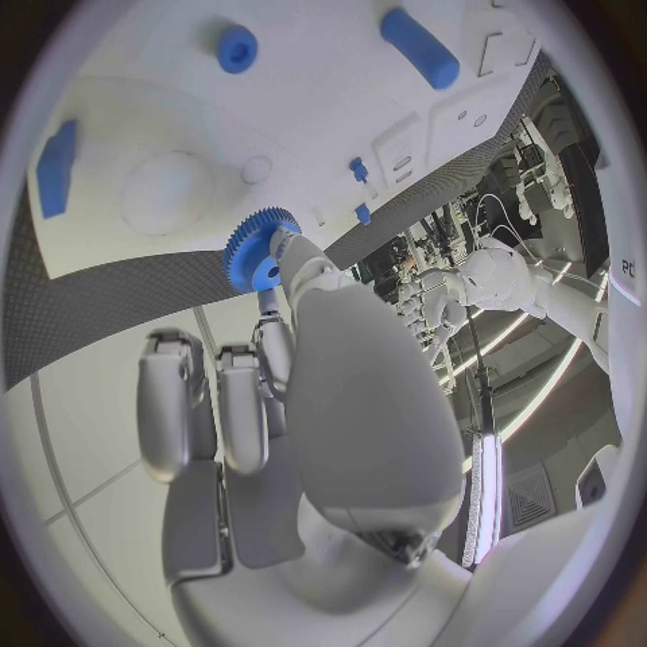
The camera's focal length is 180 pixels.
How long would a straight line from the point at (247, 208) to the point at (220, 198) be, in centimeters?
About 3.2 centimeters apart.
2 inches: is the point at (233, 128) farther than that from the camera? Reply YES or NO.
YES
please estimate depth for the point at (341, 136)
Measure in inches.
Around 4.7 inches.
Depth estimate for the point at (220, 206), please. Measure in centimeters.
12.6 centimeters or so.
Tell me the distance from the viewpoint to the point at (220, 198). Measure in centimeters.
The depth is 11.8 centimeters.
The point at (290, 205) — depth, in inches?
Around 7.1 inches.
